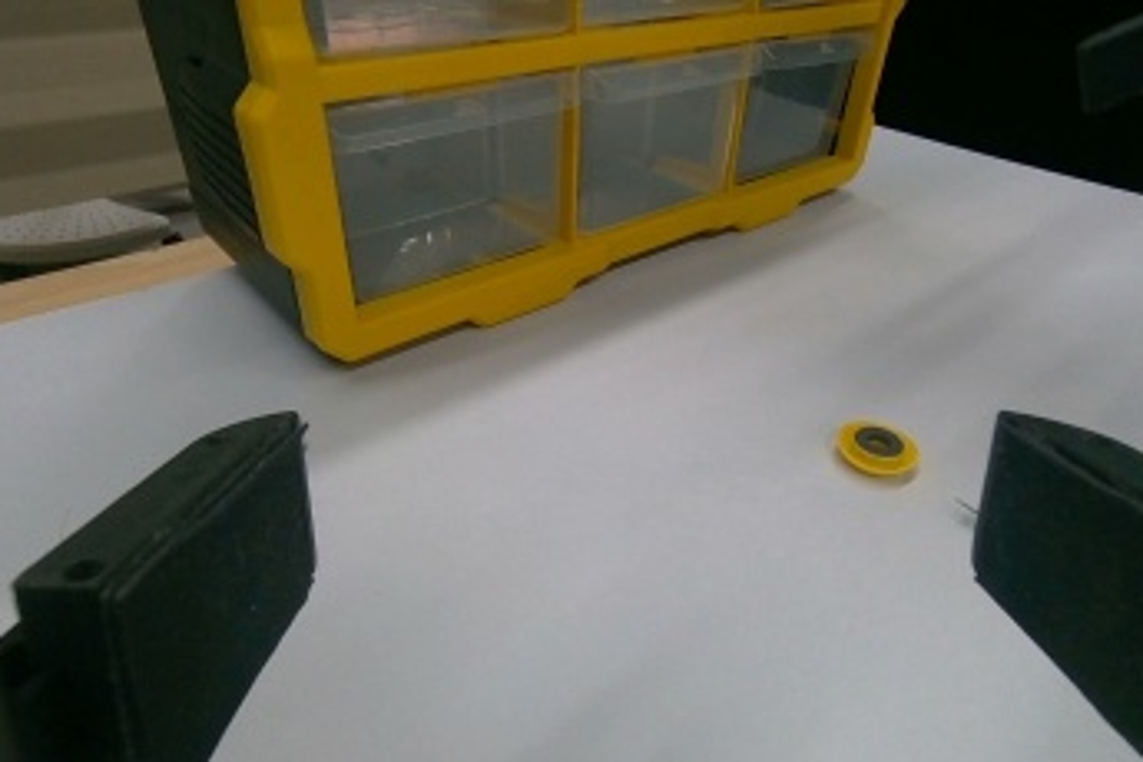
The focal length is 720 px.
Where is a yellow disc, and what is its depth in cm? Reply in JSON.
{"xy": [876, 448], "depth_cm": 26.5}
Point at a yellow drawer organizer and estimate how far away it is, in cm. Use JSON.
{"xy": [448, 150], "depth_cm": 29.7}
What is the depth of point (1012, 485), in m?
0.080
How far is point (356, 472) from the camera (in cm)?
25.6
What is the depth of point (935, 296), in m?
0.377
